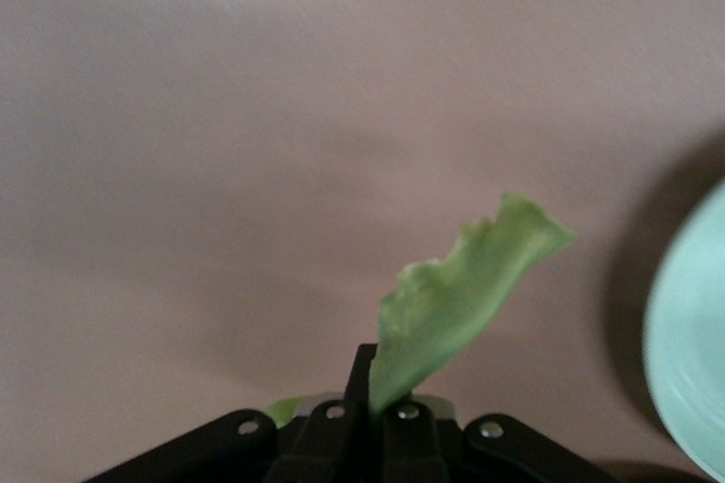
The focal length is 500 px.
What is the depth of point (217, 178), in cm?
24.5
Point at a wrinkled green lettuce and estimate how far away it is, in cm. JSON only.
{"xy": [444, 301], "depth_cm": 13.1}
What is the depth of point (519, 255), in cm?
13.0
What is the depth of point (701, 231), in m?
0.21
